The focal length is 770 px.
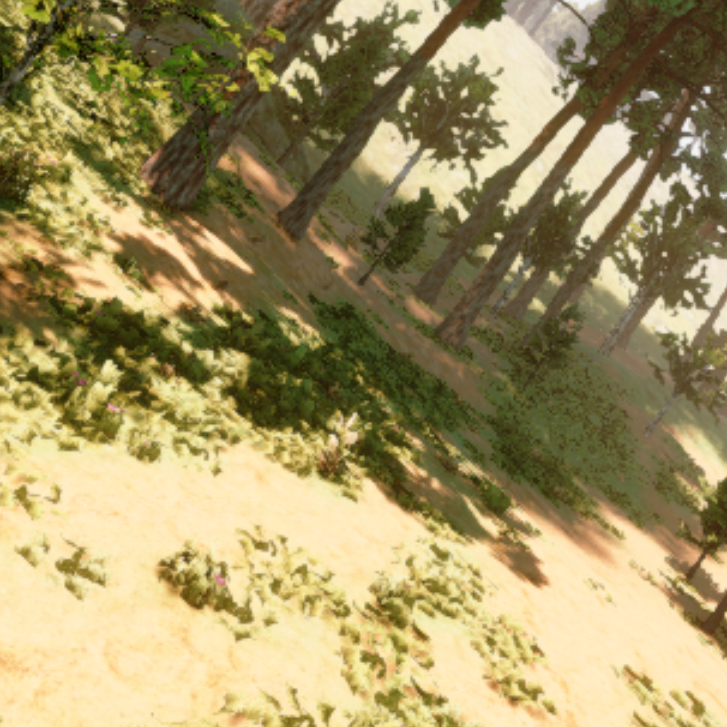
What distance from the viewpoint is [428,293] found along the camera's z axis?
31.0m

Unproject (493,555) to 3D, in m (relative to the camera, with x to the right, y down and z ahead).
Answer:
(2.14, 2.94, 12.81)

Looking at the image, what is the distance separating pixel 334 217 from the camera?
3354 cm

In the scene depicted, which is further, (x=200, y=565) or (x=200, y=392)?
(x=200, y=392)

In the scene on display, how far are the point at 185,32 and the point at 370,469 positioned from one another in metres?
23.6

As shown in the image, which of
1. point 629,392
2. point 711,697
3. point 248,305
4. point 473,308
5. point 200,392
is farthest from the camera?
point 629,392

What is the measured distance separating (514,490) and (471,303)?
9.45 m

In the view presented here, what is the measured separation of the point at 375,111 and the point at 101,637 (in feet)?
54.8

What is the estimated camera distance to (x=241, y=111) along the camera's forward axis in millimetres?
15793

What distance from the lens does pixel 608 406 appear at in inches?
1332

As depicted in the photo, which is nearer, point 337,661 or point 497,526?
point 337,661

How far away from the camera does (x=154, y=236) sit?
14340 mm

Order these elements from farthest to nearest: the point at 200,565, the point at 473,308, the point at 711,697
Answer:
the point at 473,308 → the point at 711,697 → the point at 200,565

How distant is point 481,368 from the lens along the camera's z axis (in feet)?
88.8

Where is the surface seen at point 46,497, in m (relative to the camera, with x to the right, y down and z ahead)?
(-2.78, 1.10, 7.75)

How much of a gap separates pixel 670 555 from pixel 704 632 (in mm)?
6225

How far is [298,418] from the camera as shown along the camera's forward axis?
1282 centimetres

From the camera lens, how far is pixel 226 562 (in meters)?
8.45

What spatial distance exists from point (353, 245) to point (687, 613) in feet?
56.2

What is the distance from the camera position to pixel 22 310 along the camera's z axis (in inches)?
398

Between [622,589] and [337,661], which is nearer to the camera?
[337,661]

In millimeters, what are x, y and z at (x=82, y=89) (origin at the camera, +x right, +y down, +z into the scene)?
(-5811, -5818, 16269)

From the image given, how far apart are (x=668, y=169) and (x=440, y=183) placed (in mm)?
16204
